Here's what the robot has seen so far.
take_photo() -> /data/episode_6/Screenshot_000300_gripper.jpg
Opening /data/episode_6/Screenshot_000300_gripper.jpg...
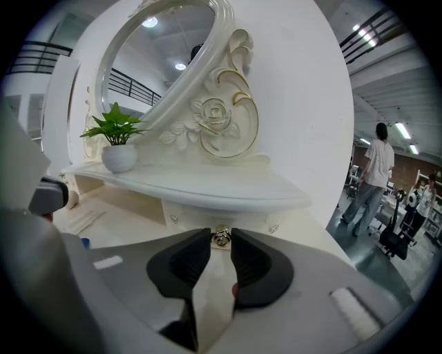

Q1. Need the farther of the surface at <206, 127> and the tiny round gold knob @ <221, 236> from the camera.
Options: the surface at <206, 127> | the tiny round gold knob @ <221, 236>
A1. the surface at <206, 127>

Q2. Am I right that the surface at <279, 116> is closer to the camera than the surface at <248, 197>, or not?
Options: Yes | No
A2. No

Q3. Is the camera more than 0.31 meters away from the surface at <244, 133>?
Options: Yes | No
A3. No

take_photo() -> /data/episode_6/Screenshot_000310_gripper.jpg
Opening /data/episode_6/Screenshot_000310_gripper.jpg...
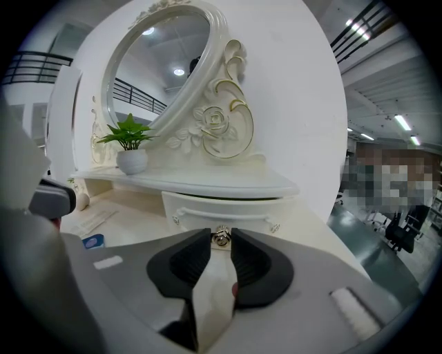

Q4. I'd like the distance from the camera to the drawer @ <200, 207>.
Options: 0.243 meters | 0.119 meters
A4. 0.119 meters

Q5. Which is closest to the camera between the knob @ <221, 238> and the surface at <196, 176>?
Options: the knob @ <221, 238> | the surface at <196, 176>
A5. the knob @ <221, 238>

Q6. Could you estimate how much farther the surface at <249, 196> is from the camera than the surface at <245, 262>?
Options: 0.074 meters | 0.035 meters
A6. 0.035 meters

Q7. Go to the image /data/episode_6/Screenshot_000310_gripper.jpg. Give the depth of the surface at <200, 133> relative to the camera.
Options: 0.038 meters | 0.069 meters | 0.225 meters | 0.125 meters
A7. 0.225 meters

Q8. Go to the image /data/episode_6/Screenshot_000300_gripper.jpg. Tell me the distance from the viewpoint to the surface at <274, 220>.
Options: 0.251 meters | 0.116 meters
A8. 0.116 meters

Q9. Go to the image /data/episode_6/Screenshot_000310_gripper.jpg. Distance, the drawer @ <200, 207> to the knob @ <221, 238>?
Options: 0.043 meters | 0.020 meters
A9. 0.043 meters

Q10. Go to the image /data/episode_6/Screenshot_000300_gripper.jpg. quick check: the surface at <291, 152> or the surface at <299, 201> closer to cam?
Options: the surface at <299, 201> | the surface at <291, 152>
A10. the surface at <299, 201>

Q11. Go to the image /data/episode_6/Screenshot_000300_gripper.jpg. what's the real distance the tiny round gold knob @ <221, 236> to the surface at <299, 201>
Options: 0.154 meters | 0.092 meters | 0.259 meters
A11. 0.092 meters

